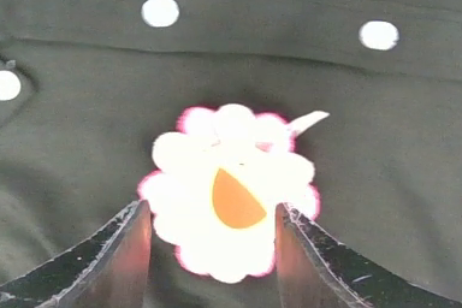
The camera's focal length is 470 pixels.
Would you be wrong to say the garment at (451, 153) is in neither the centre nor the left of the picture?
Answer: no
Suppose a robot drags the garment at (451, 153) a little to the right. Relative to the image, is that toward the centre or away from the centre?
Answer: away from the centre
